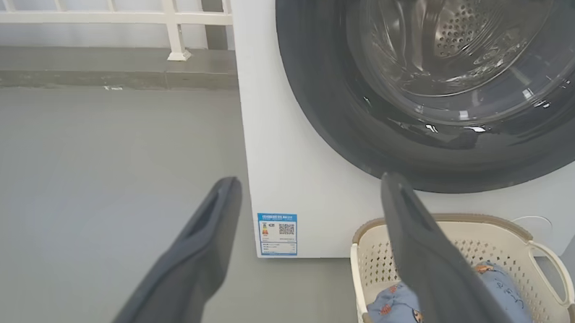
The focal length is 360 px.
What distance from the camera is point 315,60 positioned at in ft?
1.341

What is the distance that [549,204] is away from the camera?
0.562 m

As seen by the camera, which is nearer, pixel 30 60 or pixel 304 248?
pixel 304 248

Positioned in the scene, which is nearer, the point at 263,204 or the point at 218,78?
the point at 263,204

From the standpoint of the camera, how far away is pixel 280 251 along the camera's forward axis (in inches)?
25.13

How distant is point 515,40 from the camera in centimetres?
44.8

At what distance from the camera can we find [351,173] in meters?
0.536

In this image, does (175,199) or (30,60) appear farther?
(30,60)

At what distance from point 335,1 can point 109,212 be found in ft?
2.134

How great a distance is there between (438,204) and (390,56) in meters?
0.257

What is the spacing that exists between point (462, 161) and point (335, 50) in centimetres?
23.3

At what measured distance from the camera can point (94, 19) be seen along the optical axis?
1.228 meters

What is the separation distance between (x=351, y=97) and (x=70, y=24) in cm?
131.7

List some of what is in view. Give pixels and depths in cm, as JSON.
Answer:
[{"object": "white railing", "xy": [39, 15], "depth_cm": 122.2}]

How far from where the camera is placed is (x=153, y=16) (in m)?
1.206

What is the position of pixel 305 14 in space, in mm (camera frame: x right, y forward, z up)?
(19, 378, 159)

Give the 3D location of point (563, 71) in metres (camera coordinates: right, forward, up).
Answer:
(0.359, 0.425, 0.115)

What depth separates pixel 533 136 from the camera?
1.464ft
